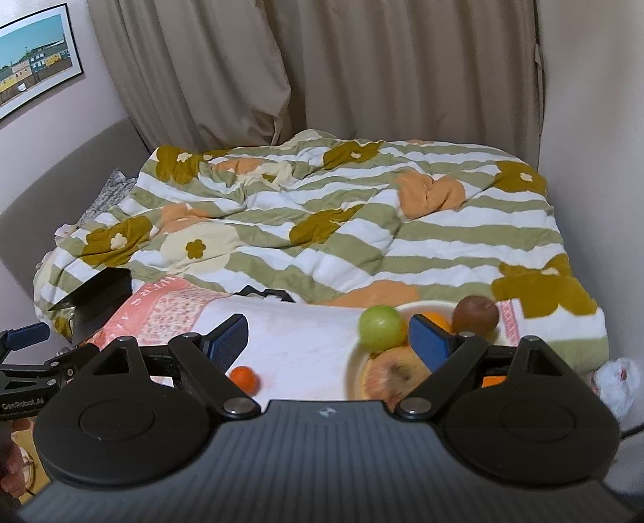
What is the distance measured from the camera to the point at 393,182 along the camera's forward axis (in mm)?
878

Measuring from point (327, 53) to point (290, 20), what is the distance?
9.02 inches

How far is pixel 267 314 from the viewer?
0.430 meters

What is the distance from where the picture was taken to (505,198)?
31.03 inches

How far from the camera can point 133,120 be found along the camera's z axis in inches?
54.72

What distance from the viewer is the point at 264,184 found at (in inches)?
40.83

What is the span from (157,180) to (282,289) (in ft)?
2.875

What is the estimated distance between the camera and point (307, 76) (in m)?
1.177

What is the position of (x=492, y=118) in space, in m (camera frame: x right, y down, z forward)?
(0.760, -0.601, 1.123)

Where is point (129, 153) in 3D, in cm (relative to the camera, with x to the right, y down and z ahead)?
(-114.1, -56.2, 141.0)

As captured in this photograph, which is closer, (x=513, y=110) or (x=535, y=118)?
(x=535, y=118)

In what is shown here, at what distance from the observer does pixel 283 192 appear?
993 millimetres

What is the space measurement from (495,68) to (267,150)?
1.084m

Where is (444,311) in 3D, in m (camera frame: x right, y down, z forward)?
(0.145, 0.076, 0.343)

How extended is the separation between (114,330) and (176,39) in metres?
1.355

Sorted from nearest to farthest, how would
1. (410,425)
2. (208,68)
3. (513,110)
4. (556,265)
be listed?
(410,425)
(556,265)
(513,110)
(208,68)

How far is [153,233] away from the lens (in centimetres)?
99.4

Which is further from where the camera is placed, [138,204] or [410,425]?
[138,204]

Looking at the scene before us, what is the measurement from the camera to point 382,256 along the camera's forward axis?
0.741 m

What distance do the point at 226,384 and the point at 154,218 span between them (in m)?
1.143

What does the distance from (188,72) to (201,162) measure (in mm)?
536

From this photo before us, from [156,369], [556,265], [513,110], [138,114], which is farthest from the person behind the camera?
[138,114]

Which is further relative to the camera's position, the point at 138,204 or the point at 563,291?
the point at 138,204
